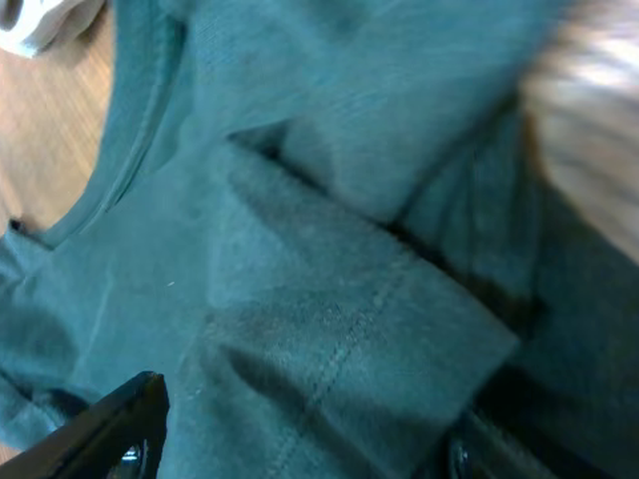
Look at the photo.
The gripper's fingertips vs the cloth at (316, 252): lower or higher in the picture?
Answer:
Lower
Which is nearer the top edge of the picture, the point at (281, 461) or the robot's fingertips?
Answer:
The robot's fingertips
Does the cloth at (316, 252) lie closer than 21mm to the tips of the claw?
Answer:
No
